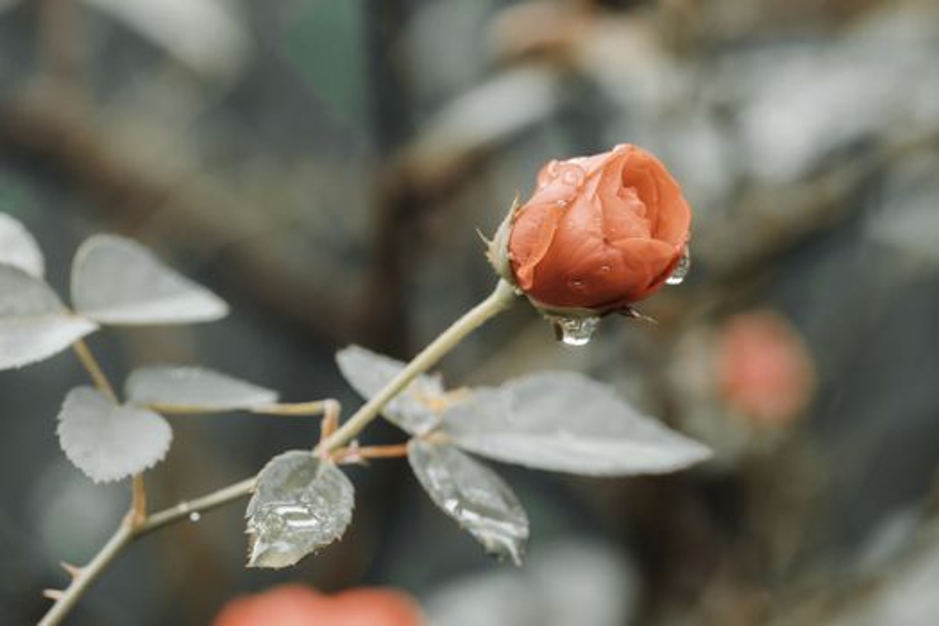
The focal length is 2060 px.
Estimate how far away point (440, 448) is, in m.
0.358
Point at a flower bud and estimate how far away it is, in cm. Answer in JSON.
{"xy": [596, 233], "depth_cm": 32.2}
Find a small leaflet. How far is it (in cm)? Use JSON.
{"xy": [567, 430], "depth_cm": 36.8}
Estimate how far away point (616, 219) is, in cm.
32.3
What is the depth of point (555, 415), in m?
0.370
